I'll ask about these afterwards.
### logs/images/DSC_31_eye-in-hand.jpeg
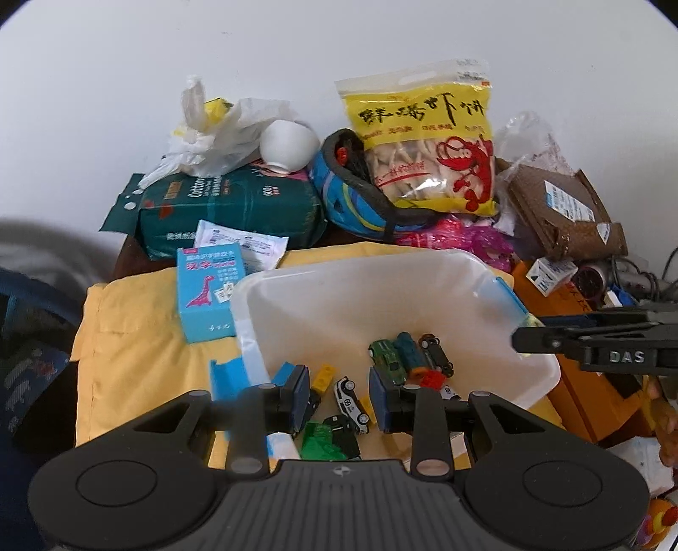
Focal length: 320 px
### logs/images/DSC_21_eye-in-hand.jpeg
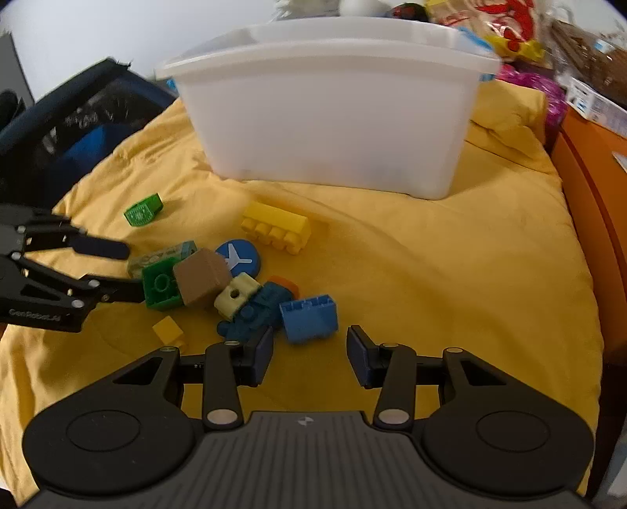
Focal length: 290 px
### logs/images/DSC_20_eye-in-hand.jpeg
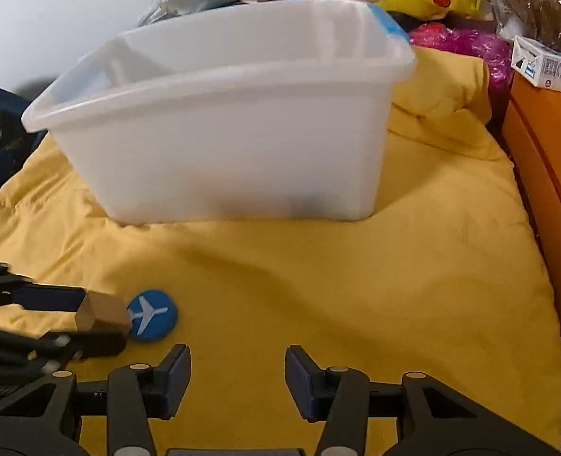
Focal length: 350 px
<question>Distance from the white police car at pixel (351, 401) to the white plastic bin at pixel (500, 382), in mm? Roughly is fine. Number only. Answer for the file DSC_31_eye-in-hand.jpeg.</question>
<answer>172</answer>
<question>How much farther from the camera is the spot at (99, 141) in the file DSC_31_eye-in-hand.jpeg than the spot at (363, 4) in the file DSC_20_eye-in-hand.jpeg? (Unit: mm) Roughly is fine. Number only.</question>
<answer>151</answer>
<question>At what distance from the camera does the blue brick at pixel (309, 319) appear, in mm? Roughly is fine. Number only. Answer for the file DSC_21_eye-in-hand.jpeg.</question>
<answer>170</answer>
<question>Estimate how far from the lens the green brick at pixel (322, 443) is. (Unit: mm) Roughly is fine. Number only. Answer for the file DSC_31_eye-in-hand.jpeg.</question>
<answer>287</answer>
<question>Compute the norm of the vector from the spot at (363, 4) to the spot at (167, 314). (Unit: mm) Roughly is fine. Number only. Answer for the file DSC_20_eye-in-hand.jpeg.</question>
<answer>306</answer>
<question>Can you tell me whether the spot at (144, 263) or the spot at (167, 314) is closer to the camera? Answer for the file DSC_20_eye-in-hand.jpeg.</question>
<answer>spot at (167, 314)</answer>
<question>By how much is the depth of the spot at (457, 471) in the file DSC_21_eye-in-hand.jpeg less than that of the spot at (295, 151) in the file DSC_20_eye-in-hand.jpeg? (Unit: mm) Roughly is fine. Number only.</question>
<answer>193</answer>
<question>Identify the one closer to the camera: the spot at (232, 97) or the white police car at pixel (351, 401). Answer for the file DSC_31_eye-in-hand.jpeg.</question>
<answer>white police car at pixel (351, 401)</answer>
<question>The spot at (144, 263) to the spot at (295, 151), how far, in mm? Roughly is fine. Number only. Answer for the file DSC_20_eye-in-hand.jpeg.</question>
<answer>148</answer>
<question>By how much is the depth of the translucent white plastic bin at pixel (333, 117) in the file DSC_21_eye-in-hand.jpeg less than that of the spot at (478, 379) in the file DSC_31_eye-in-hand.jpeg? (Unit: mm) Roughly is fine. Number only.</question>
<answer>152</answer>
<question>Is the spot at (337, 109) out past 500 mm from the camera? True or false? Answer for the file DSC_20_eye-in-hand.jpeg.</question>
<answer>false</answer>
